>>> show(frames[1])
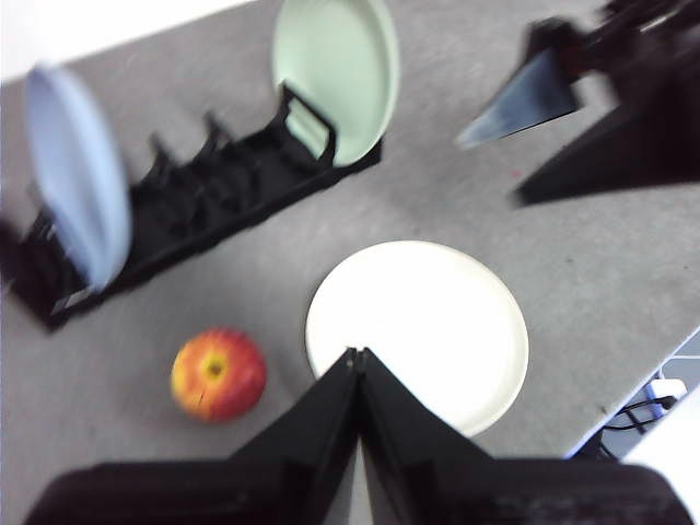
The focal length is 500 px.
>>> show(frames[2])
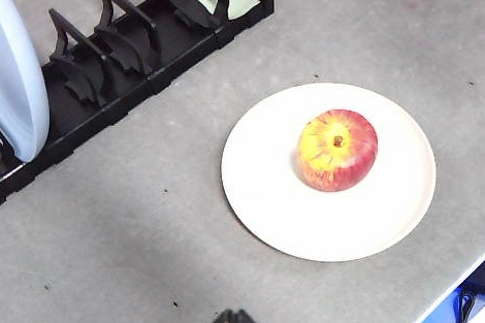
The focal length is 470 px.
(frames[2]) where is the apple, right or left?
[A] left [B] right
[B]

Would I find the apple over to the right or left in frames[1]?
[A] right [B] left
[B]

